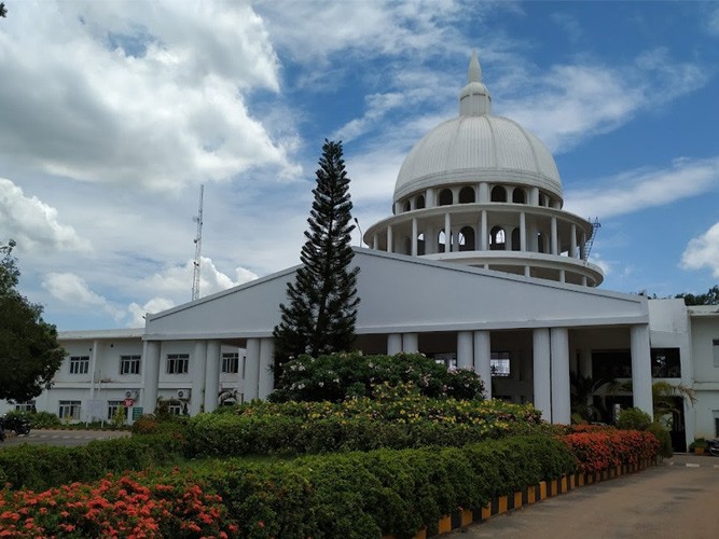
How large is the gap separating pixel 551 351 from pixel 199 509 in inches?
715

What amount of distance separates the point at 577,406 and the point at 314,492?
19801mm

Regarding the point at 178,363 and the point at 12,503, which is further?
the point at 178,363

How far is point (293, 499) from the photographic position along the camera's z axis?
5.75 metres

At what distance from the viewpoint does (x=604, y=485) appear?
1258 centimetres

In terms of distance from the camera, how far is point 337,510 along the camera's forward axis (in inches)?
246

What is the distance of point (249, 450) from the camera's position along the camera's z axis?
13049 millimetres

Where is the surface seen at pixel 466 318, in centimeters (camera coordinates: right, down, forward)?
(341, 156, 2317)

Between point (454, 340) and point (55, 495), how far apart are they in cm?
2292

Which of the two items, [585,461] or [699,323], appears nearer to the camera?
[585,461]

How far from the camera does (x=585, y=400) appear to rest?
25338mm

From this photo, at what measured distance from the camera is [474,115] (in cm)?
3390

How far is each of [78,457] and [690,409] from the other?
71.4 feet

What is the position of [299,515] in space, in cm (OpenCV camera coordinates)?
(-48, 195, 575)

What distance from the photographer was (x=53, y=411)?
4126cm

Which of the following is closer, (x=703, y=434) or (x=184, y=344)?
(x=703, y=434)

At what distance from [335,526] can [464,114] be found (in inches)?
1199

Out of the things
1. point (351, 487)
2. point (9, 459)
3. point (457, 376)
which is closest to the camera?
point (351, 487)

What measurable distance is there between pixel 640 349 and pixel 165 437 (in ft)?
47.0

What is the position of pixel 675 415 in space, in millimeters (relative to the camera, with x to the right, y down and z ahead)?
(11229, 5191, 25788)

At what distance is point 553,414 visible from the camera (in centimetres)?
2159

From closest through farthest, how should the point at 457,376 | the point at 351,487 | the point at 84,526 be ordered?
the point at 84,526 → the point at 351,487 → the point at 457,376

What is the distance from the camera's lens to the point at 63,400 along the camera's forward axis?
135ft
